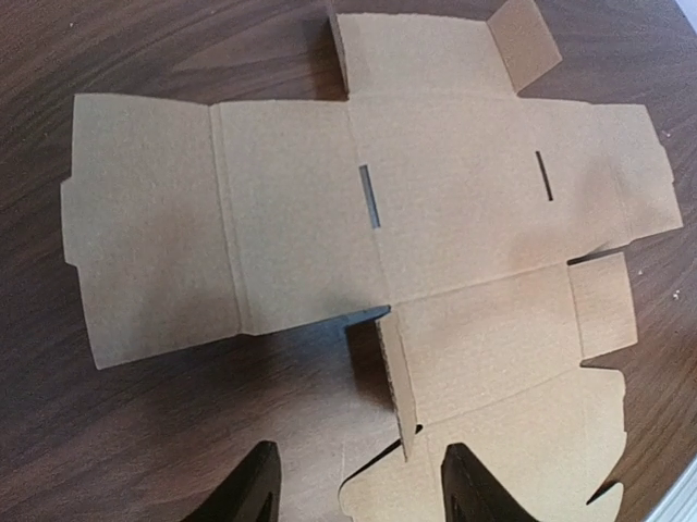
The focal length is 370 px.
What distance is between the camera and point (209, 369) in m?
0.141

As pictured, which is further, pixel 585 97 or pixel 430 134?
pixel 585 97

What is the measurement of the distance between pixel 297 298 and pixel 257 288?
0.017 metres

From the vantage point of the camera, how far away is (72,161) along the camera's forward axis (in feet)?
0.420

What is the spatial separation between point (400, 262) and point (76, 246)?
0.145 meters

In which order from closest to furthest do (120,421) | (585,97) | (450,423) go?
(120,421), (450,423), (585,97)

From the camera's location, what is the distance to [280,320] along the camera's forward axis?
0.488 ft

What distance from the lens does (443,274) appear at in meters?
0.165

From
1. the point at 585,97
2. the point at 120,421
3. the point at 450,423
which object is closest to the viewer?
the point at 120,421

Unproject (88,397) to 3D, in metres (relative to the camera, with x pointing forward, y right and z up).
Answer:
(0.126, -0.119, -0.055)

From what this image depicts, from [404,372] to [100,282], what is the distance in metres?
0.139

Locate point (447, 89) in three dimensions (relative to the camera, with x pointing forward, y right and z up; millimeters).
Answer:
(173, 47, 96)

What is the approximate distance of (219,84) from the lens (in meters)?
0.151

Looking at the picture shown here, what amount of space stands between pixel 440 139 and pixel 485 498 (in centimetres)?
15.5

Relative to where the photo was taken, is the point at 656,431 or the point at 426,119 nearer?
the point at 426,119

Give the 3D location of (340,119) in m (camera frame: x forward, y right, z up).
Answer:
(0.159, -0.008, 0.071)

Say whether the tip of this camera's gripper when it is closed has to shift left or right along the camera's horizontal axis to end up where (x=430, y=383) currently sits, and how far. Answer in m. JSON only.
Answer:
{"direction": "right", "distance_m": 0.033}

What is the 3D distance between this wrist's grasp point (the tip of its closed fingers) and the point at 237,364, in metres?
0.073

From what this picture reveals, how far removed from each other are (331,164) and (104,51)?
0.457 feet

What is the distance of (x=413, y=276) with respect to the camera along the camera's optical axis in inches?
6.37

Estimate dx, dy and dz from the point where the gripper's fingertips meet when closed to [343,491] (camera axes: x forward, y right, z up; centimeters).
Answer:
(5.6, -0.8, -4.9)

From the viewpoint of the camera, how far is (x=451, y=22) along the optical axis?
0.181m

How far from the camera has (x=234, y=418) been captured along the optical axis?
0.466 ft

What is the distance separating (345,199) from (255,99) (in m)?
0.065

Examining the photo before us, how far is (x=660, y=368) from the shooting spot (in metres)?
0.213

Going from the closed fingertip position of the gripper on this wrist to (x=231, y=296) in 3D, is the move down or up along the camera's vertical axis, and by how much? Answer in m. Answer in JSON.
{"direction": "up", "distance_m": 0.043}

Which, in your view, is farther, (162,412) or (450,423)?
(450,423)
